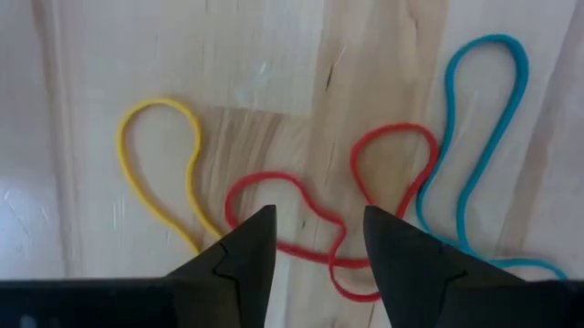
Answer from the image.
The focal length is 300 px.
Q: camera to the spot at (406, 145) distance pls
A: 11.5 cm.
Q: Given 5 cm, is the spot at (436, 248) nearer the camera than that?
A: Nope.
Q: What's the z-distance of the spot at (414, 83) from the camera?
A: 10.9 cm.
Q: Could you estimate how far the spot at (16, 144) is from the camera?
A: 11.6 cm.
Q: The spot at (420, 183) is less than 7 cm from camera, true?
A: Nope.
